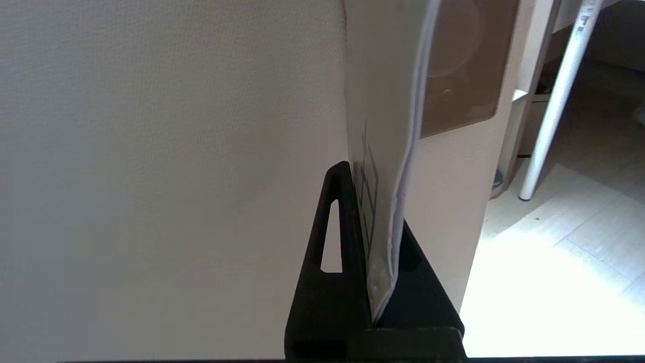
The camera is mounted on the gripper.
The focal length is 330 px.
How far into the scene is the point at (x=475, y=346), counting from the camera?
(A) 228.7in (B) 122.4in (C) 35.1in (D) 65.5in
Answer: C
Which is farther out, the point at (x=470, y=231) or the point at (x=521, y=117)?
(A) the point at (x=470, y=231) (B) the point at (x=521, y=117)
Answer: B
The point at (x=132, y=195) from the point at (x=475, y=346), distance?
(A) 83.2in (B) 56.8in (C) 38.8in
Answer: C
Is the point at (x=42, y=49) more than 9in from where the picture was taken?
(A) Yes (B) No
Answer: B
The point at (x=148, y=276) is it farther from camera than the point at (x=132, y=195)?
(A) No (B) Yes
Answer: B
